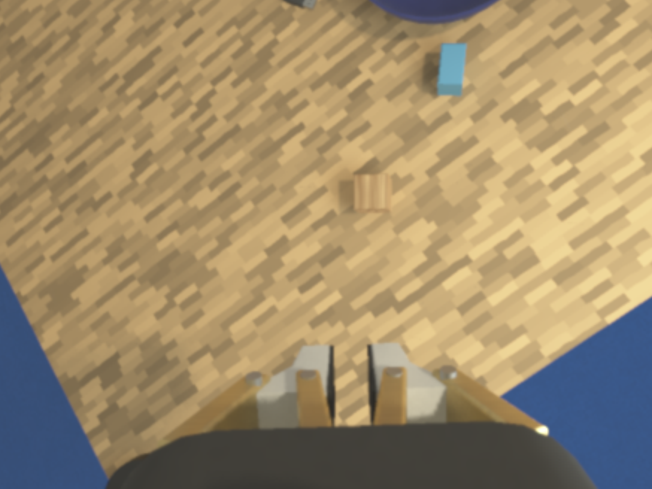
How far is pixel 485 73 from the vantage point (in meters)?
0.40

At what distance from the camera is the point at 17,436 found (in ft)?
5.02

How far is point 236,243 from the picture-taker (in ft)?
1.51

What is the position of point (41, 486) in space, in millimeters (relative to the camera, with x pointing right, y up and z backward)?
(-909, -774, -1495)

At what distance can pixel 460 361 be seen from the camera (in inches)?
15.60

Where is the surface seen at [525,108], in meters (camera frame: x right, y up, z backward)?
(0.187, 0.128, -0.392)

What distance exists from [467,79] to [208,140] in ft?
0.91

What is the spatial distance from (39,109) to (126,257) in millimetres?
219

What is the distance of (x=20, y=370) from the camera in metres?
1.54

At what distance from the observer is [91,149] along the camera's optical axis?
0.52m

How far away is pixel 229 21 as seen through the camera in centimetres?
47.8

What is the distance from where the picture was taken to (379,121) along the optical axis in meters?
0.43
